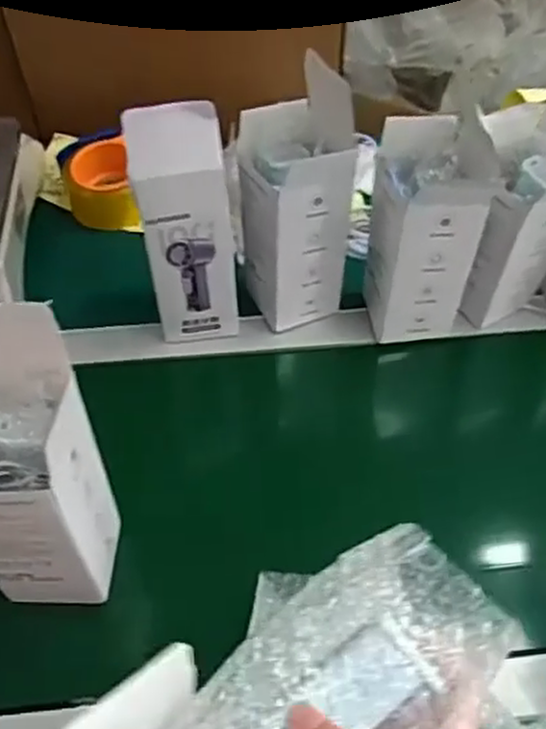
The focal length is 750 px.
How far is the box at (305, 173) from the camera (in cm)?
67.7
